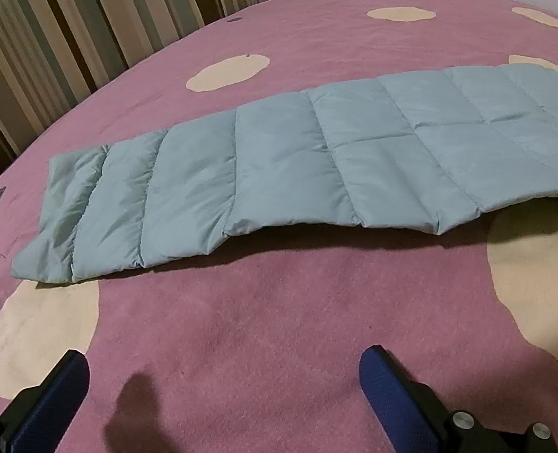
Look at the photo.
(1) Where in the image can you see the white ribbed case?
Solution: No white ribbed case in this image
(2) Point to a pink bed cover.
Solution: (252,302)
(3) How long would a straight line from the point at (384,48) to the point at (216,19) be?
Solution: 55.8cm
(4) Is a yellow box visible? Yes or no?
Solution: No
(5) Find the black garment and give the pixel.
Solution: Not in the image
